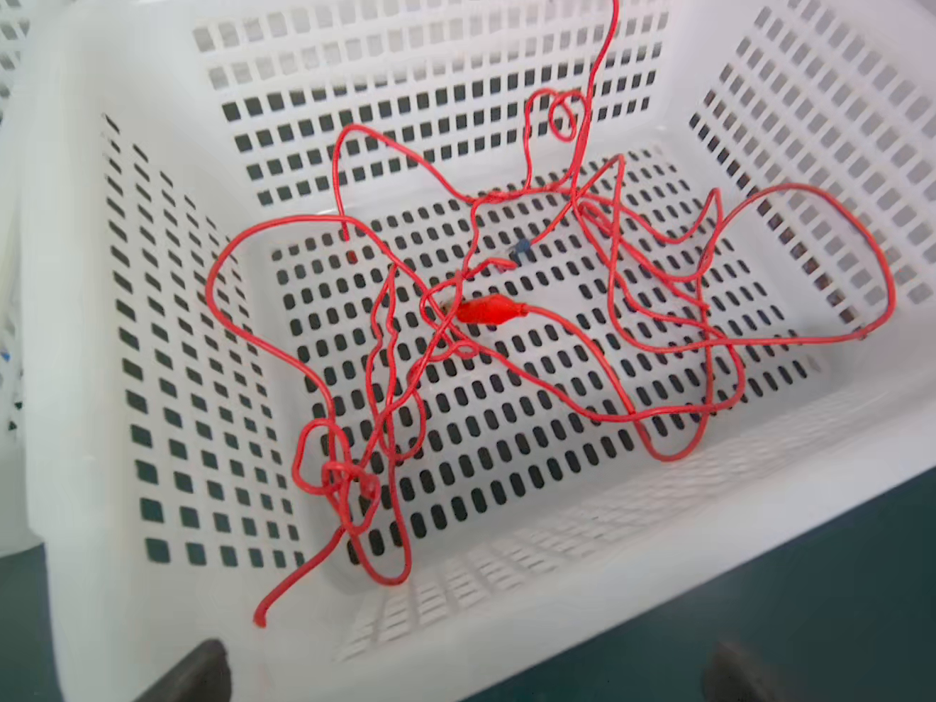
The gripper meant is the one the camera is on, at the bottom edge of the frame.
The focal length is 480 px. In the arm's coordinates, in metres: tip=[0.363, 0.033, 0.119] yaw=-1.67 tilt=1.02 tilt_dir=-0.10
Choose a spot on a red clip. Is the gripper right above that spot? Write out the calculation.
Red clip: at (490, 309)
Going straight down, the gripper lands at: (464, 669)
Offset right in the picture ≈ 0.014 m
Offset up in the picture ≈ 0.158 m
Picture right, in the arm's axes = (cos(yaw), sin(yaw)) = (cos(-1.67), sin(-1.67)) = (-0.099, -0.995)
Picture up, in the arm's axes = (-sin(yaw), cos(yaw)) = (0.995, -0.099)
Move = offset right × picture right + offset up × picture up = 0.014 × (-0.099, -0.995) + 0.158 × (0.995, -0.099) = (0.156, -0.030) m
Goal = tip + move = (0.363, 0.033) + (0.156, -0.030) = (0.519, 0.003) m
Length of the move = √(0.156² + (-0.030)²) = 0.159 m
Lined up (within 0.02 m)? 0.159 ≥ 0.02, so no
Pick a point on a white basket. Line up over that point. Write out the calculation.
White basket: at (201, 91)
Going straight down, the gripper lands at: (464, 669)
Offset right in the picture ≈ -0.132 m
Offset up in the picture ≈ 0.240 m
Picture right, in the arm's axes = (cos(yaw), sin(yaw)) = (cos(-1.67), sin(-1.67)) = (-0.099, -0.995)
Picture up, in the arm's axes = (-sin(yaw), cos(yaw)) = (0.995, -0.099)
Move = offset right × picture right + offset up × picture up = -0.132 × (-0.099, -0.995) + 0.240 × (0.995, -0.099) = (0.252, 0.108) m
Goal = tip + move = (0.363, 0.033) + (0.252, 0.108) = (0.615, 0.141) m
Length of the move = √(0.252² + 0.108²) = 0.274 m
Already lined up (within 0.02 m)? 0.274 ≥ 0.02, so no
